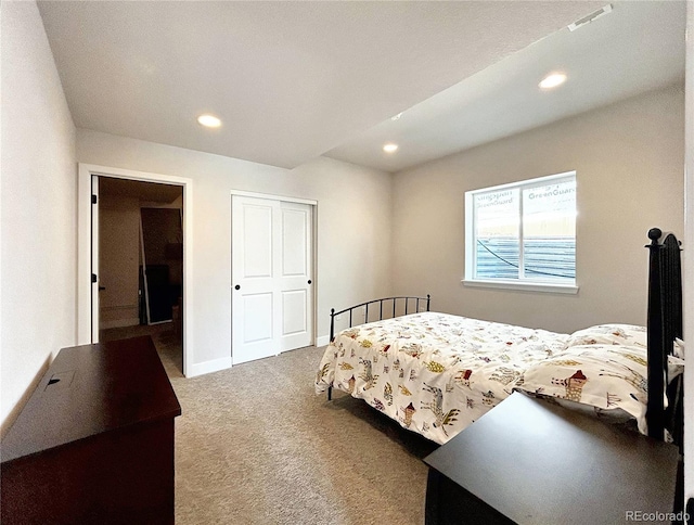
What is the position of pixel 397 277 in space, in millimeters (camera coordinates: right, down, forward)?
(801, 233, 4879)

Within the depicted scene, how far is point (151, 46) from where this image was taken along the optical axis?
160cm

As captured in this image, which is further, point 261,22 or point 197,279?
point 197,279

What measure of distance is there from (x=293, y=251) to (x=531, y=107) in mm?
2966

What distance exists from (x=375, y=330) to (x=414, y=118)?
6.72 feet

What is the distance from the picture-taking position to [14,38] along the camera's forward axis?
42.2 inches

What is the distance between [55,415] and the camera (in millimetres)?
1023

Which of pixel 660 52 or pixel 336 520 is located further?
pixel 660 52

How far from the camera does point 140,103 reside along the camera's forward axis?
86.5 inches

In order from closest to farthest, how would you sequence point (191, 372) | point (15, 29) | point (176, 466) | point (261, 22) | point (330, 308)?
point (15, 29)
point (261, 22)
point (176, 466)
point (191, 372)
point (330, 308)

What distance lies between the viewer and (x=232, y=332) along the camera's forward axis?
3518mm

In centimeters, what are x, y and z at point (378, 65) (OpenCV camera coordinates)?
(18, -111, 173)

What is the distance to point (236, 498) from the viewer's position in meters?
1.62

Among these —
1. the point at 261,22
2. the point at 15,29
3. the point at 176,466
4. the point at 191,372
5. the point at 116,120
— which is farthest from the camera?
the point at 191,372

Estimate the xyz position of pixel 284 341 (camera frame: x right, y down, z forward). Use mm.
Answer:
(-811, 1023, 3994)

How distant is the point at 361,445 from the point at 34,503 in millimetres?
1647

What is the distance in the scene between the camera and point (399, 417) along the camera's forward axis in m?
1.95

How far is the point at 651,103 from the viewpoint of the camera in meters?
2.51

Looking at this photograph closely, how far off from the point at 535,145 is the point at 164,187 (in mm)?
4859

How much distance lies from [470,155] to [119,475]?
4.14 meters

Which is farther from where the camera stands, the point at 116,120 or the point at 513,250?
the point at 513,250

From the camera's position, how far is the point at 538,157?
126 inches

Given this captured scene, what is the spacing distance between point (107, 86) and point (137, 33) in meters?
0.69
